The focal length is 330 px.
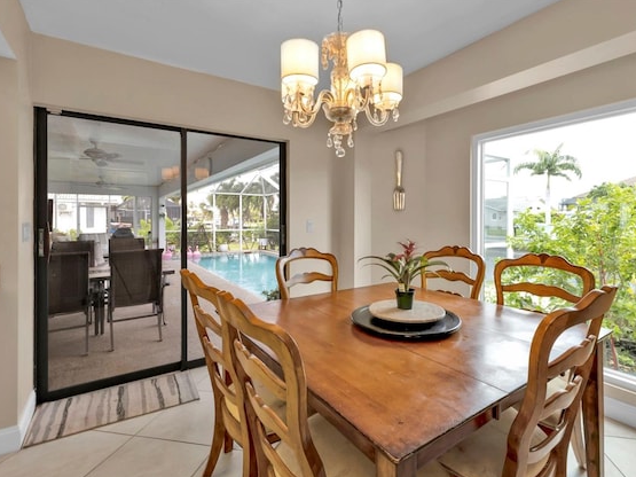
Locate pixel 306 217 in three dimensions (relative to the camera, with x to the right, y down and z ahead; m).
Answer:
(-0.11, -0.22, 3.43)

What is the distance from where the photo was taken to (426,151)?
11.0 feet

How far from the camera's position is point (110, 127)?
2652 millimetres

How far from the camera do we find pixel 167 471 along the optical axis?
69.4 inches

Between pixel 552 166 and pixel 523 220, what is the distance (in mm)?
472

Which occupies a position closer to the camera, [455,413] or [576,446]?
[455,413]

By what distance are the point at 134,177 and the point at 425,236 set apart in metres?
2.72

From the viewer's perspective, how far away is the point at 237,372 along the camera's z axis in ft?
3.45

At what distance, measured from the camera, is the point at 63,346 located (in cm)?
257

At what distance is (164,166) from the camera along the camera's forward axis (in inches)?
114

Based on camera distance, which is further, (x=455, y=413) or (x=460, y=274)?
(x=460, y=274)

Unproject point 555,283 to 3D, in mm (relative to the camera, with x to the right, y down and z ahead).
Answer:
(1863, 354, 2495)

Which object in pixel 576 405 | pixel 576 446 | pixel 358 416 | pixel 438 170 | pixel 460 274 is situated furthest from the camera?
pixel 438 170

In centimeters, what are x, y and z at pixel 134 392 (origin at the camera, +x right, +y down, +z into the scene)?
(-136, 115, 256)

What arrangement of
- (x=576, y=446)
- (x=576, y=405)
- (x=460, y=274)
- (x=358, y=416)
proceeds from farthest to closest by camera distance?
(x=460, y=274)
(x=576, y=446)
(x=576, y=405)
(x=358, y=416)

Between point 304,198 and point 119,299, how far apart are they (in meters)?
1.85

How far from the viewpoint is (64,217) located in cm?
254

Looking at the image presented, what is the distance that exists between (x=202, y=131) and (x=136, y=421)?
2.25 m

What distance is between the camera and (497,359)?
1107 millimetres

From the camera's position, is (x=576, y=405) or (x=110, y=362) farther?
(x=110, y=362)

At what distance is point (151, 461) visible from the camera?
185 centimetres

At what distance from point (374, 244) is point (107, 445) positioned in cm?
264

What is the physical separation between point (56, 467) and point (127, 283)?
4.48ft
